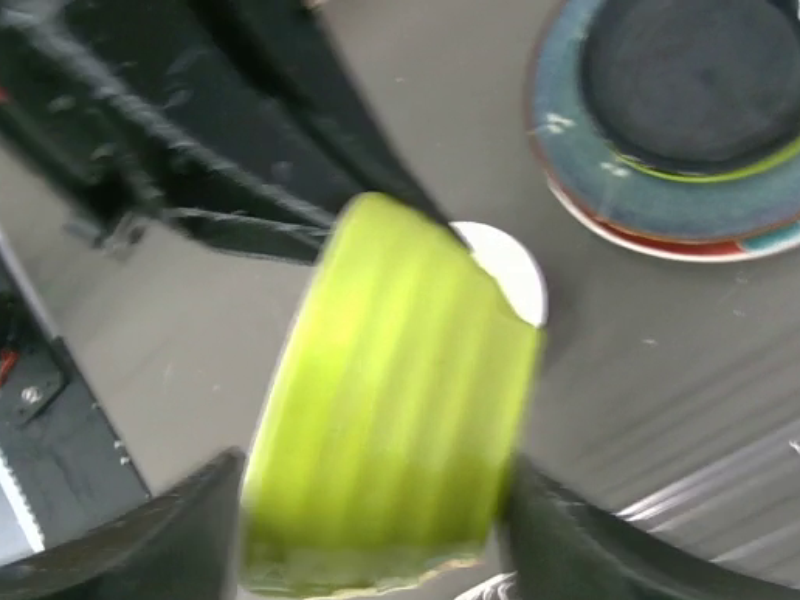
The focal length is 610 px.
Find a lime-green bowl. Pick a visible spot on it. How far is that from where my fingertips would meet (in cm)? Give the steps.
Where the fingertips would meet: pixel (370, 459), depth ≈ 14.9 cm
Lime-green bowl: pixel (383, 448), depth ≈ 11.7 cm
Ahead = object depth - fingertip depth = 11.7 - 14.9 = -3.2 cm
Right of the fingertips ≈ 0.3 cm
Down from the fingertips ≈ -0.6 cm
Total distance = sqrt(ahead^2 + right^2 + down^2) = sqrt((-3.2)^2 + 0.3^2 + (-0.6)^2) = 3.3 cm
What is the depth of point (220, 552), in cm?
12.0
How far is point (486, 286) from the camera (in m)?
0.138
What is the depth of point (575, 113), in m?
0.399
